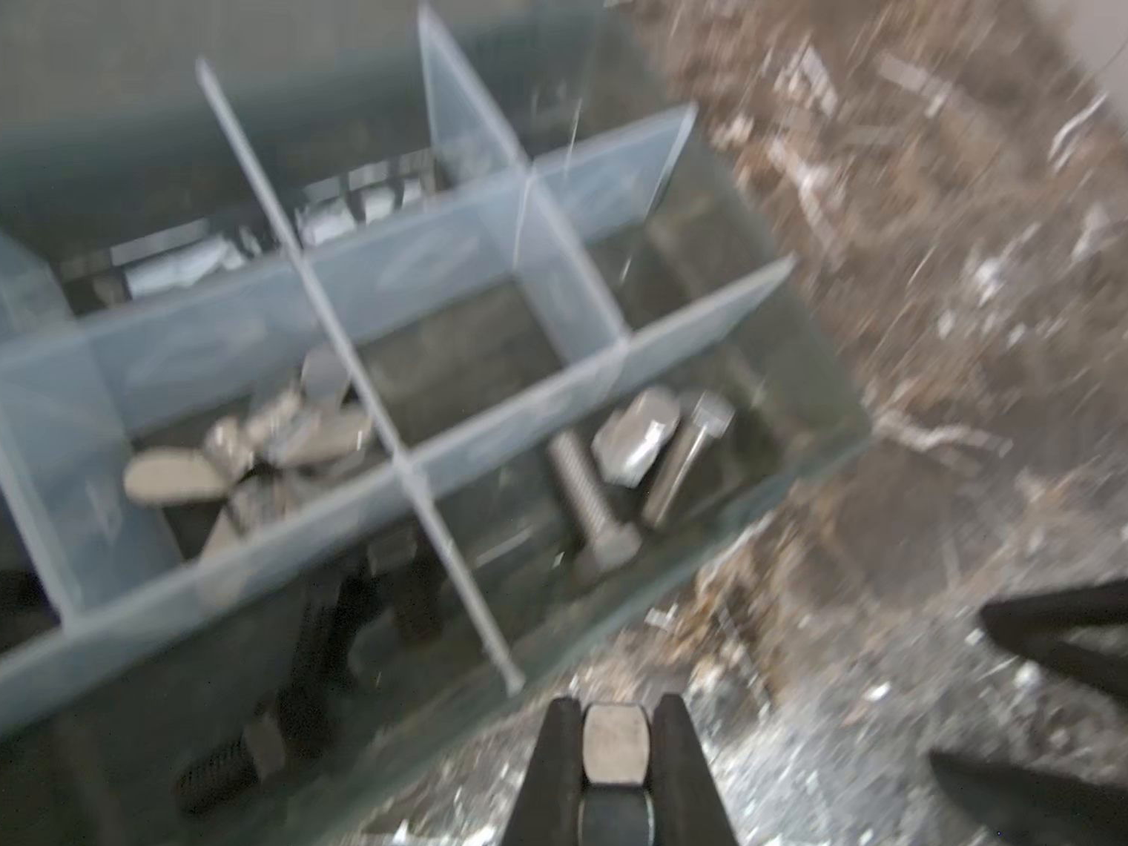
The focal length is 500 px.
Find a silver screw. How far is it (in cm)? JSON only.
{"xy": [612, 539], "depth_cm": 17.0}
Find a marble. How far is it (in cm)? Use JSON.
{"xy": [1007, 267], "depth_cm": 29.1}
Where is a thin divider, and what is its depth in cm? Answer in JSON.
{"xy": [414, 483], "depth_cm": 13.0}
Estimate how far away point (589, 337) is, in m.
0.18
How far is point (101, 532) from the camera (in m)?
0.13
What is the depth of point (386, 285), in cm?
16.8
